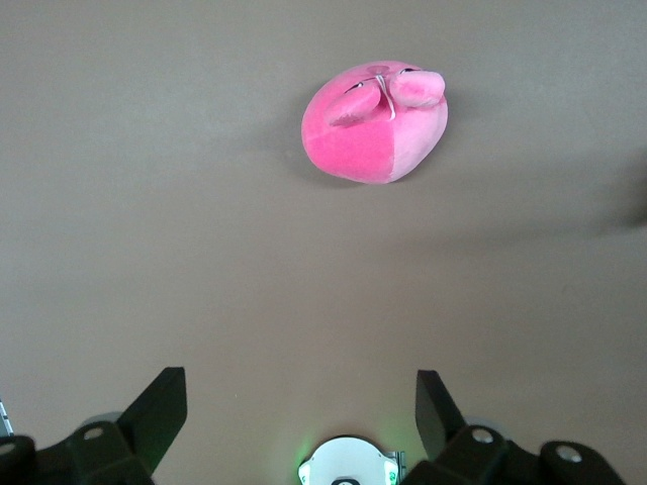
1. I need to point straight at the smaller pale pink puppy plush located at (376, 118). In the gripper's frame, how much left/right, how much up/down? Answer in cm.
Right 6.3 cm, up 17.5 cm.
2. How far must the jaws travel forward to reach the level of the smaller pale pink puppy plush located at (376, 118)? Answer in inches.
Approximately 10.5 in.
